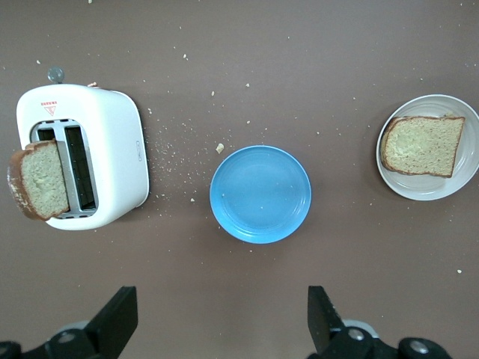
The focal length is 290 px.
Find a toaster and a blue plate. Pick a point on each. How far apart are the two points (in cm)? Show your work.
Toaster: at (93, 123), depth ≈ 42.0 cm
Blue plate: at (260, 191), depth ≈ 58.6 cm
Offset across the image ≈ 27.3 cm
Depth offset = 58.6 - 42.0 = 16.6 cm
Total distance = sqrt(offset across the image^2 + depth offset^2) = sqrt(27.3^2 + 16.6^2) = 32.0 cm
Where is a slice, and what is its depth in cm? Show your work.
Pixel: (35, 172)
Opposite edges: (28, 144), (44, 219)
Size in the image = sqrt((44 - 28)^2 + (219 - 144)^2) = 77 px
True size ≈ 10.5 cm
Distance = focal length * true size / size in the image = 290 * 10.5 / 77 = 39.5 cm
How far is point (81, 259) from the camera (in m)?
0.64
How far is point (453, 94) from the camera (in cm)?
53.9
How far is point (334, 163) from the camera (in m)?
0.57
